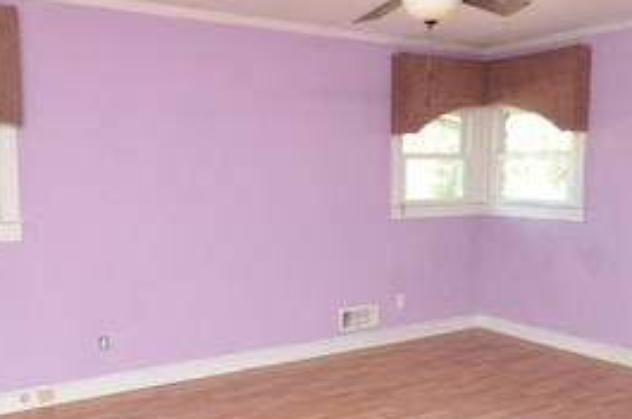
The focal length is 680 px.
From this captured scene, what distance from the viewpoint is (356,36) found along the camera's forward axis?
5035 millimetres

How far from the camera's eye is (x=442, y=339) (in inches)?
214

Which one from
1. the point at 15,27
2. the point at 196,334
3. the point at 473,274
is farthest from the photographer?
the point at 473,274

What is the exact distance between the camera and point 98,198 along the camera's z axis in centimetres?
411

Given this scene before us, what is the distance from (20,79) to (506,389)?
133 inches

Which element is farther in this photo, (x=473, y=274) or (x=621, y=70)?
(x=473, y=274)

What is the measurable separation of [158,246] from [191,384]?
915mm

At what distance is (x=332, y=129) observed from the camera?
16.4 ft

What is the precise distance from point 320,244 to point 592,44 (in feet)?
7.92

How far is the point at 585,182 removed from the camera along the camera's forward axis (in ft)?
16.4

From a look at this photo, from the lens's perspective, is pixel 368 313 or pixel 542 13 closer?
pixel 542 13

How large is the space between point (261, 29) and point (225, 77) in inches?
17.0

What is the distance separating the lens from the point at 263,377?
14.8 ft

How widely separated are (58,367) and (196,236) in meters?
1.14

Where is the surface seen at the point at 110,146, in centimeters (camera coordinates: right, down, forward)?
(-122, -37, 414)

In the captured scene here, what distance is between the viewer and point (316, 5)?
4.21 m

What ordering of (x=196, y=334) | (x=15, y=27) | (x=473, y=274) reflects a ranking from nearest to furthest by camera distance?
(x=15, y=27) → (x=196, y=334) → (x=473, y=274)

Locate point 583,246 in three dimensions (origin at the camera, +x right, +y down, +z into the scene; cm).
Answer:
(197, 28, 500)

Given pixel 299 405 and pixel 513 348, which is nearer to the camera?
pixel 299 405

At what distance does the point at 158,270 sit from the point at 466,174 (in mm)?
2763

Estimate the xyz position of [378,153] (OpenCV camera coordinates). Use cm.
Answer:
(48, -42, 522)

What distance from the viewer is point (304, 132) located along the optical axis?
487 cm

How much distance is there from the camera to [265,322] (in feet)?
15.6
